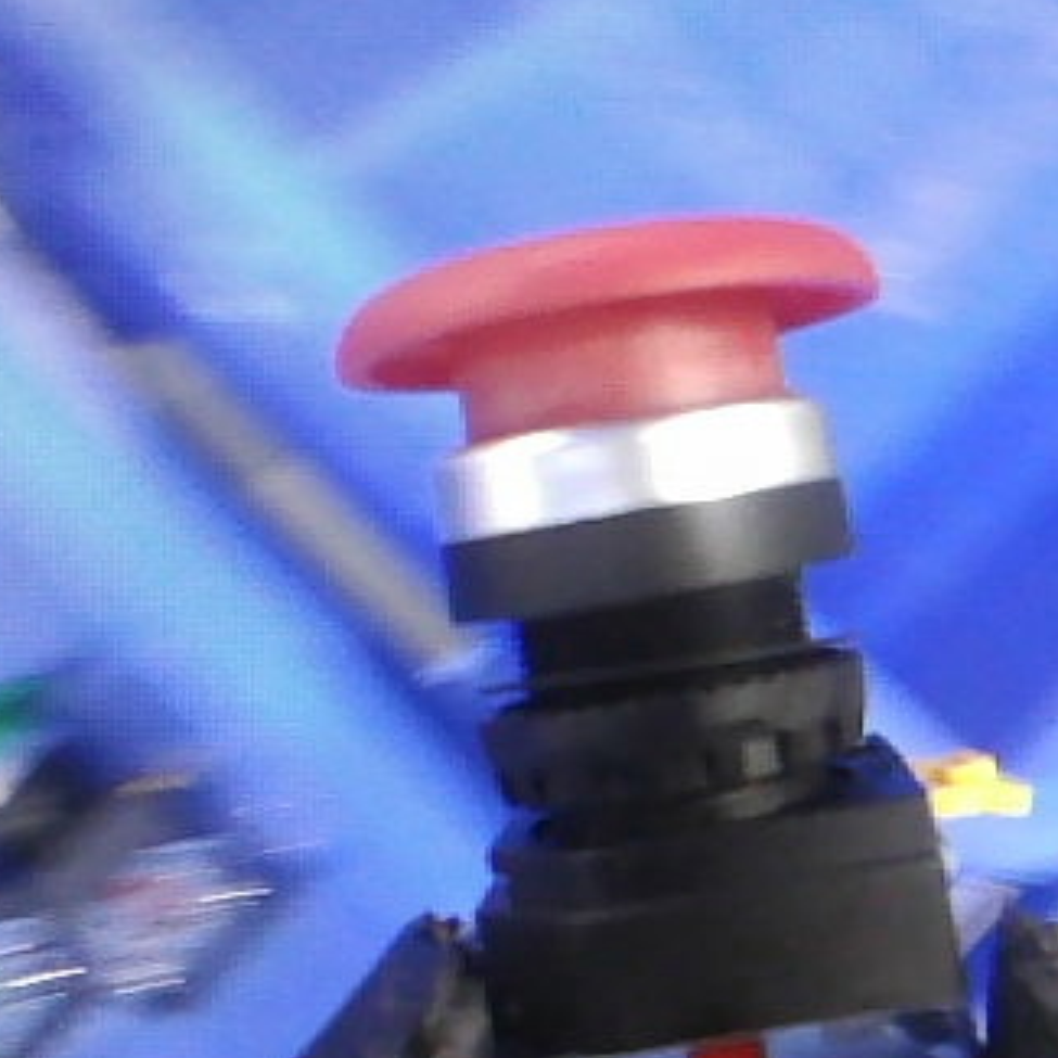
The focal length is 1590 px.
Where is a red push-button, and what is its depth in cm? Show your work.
Position in the image: (623, 336)
Opposite edges: (341, 365), (878, 286)
Size in pixels = √((878 - 341)² + (365 - 286)²) = 543 px
Actual size ≈ 3.8 cm
Depth = focal length · actual size / size in pixels = 1590 · 3.8 / 543 = 11.1 cm
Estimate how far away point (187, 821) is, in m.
0.34
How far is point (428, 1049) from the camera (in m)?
0.10
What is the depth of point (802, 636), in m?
0.12
